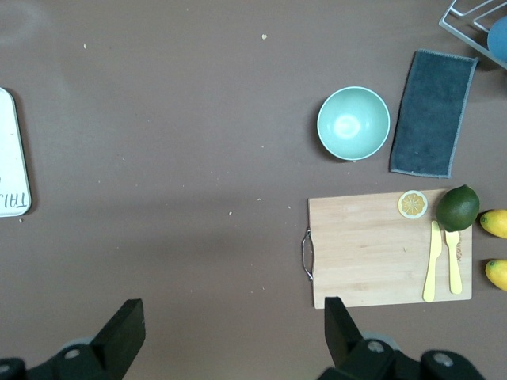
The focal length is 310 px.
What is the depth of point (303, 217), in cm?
63.6
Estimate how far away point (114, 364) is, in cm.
11.8
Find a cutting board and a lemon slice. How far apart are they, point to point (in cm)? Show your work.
Cutting board: pixel (370, 249), depth ~ 62.7 cm
Lemon slice: pixel (413, 203), depth ~ 61.2 cm
Difference in the image plane ~ 12.4 cm
Depth difference = 62.7 - 61.2 = 1.5 cm
Distance = sqrt(difference in the image plane**2 + depth difference**2) = sqrt(12.4**2 + 1.5**2) = 12.5 cm
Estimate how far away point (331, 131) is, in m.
0.60
